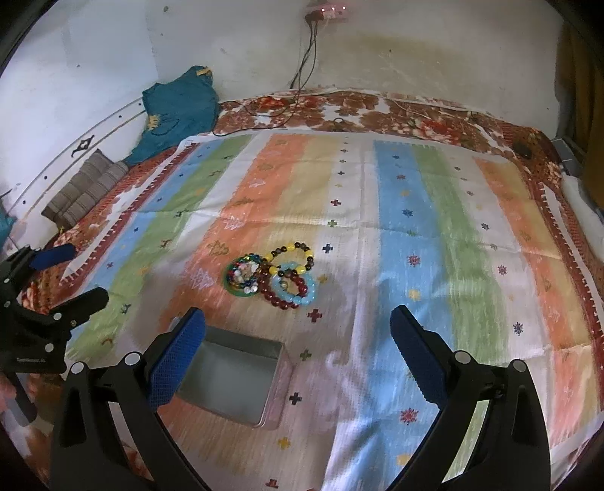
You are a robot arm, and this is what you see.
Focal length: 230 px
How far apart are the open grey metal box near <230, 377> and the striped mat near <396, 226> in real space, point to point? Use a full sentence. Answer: A straight line from the open grey metal box near <230, 377> to the striped mat near <396, 226> would be 35.8 centimeters long.
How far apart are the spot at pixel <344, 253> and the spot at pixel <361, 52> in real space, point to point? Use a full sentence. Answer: A straight line from the spot at pixel <344, 253> to the spot at pixel <361, 52> would be 86.6 centimeters long.
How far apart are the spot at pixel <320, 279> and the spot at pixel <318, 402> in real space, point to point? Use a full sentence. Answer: A straight line from the spot at pixel <320, 279> to the spot at pixel <318, 402> would be 17.4 centimeters long.
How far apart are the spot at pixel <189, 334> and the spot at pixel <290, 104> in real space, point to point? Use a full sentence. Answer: A straight line from the spot at pixel <189, 334> to the spot at pixel <290, 104> would be 99.1 centimeters long.
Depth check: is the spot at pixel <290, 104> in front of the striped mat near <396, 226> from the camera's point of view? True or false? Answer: false
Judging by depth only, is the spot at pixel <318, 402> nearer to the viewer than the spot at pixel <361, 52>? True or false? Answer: true
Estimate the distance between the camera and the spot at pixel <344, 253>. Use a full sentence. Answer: Relative to the camera, the spot at pixel <344, 253> sits at a depth of 36.2 centimeters.
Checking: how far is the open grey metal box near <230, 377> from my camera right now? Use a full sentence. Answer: The distance between the lens and the open grey metal box near <230, 377> is 24.8 centimeters.
